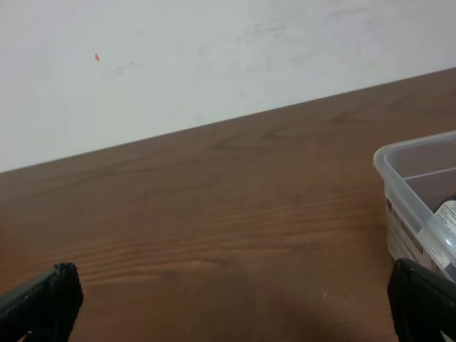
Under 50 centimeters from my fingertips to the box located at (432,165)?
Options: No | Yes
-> Yes
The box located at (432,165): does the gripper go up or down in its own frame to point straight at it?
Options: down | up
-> down
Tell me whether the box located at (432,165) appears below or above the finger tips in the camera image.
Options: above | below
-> above
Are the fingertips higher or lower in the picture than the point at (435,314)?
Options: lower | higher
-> higher
